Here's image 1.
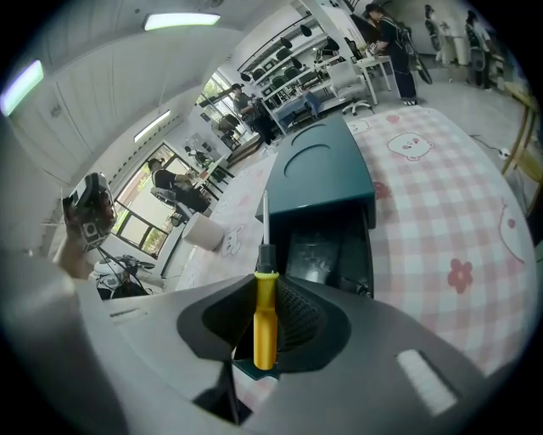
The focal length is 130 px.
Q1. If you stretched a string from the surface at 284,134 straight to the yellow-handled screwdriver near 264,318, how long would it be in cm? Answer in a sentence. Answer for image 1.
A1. That's roughly 342.7 centimeters.

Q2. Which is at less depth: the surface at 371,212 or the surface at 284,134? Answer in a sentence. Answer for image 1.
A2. I'd say the surface at 371,212.

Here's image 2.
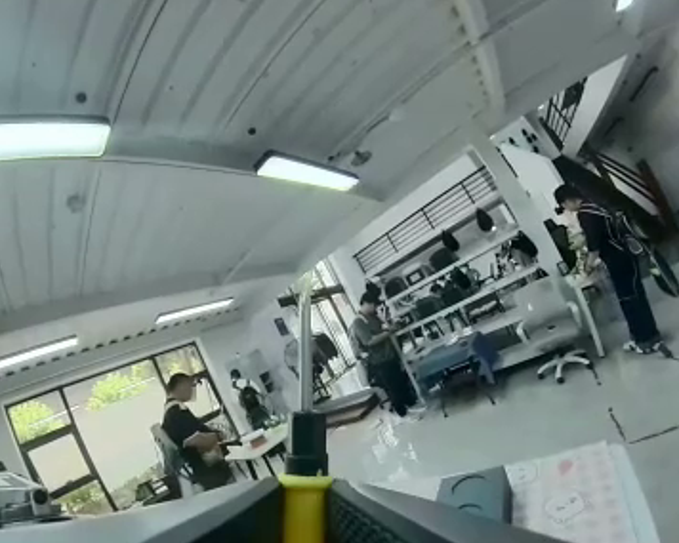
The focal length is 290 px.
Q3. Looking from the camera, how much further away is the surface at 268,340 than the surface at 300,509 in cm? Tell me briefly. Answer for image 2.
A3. 566.2 centimeters farther.

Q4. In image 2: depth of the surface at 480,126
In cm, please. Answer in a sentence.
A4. The surface at 480,126 sits about 331.2 centimeters away.

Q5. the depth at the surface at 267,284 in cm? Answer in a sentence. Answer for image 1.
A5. That's 9.6 centimeters.

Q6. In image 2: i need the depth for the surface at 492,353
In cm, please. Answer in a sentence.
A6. The surface at 492,353 sits about 272.7 centimeters away.

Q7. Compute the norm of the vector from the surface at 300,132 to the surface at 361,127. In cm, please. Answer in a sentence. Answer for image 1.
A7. That's roughly 15.7 centimeters.

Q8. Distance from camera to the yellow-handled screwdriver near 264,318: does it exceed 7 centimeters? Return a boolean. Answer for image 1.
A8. True

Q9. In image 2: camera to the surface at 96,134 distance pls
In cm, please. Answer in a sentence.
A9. The camera is 101.2 centimeters from the surface at 96,134.

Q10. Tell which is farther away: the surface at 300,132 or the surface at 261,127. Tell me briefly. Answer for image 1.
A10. the surface at 261,127

